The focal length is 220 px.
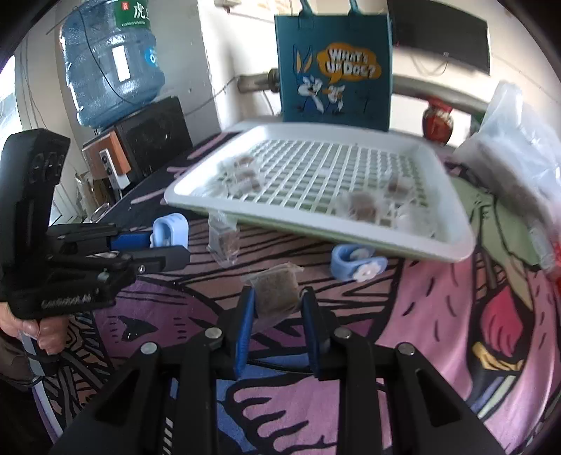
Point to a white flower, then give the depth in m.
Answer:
(367, 271), 0.147 m

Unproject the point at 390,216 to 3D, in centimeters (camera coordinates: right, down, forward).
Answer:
(10.8, -2.0, 18.6)

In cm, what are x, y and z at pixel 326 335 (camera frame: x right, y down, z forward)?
(1.9, 3.9, 7.7)

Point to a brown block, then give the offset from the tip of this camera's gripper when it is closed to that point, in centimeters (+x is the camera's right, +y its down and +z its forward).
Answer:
(276, 289), offset (-0.2, -0.7, -1.0)

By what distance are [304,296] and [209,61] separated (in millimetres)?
584

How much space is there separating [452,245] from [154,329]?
242mm

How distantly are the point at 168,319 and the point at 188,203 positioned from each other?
0.109m

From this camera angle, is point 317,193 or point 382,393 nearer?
point 382,393

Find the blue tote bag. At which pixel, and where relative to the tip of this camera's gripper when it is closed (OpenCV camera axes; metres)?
[332, 72], offset (0.117, -0.393, 0.229)

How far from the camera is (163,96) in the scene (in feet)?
1.514

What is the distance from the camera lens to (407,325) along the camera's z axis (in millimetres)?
123

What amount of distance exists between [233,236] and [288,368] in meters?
0.108

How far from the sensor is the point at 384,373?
2.47 inches

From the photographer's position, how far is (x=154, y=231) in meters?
0.142

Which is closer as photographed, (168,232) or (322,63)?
(168,232)

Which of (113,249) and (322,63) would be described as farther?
(322,63)

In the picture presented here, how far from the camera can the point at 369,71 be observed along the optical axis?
31.7 centimetres

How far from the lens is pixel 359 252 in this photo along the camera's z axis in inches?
6.17

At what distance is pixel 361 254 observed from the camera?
156 millimetres

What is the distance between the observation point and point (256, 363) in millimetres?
121
